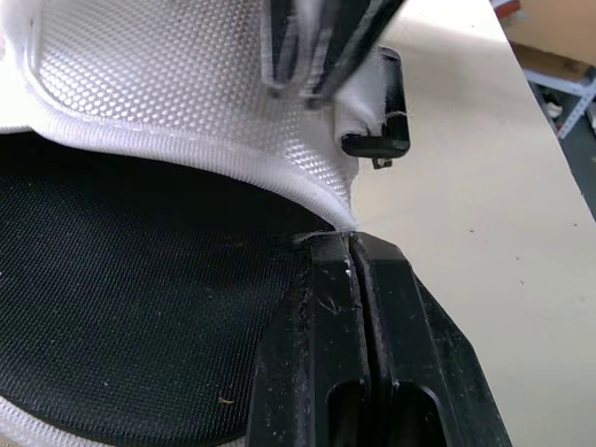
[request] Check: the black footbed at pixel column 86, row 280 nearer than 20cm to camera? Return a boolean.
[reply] True
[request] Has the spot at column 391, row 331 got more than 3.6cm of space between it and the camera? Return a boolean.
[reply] True
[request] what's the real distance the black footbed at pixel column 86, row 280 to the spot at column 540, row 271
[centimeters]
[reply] 14cm
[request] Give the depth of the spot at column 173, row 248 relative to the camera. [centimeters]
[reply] 11cm
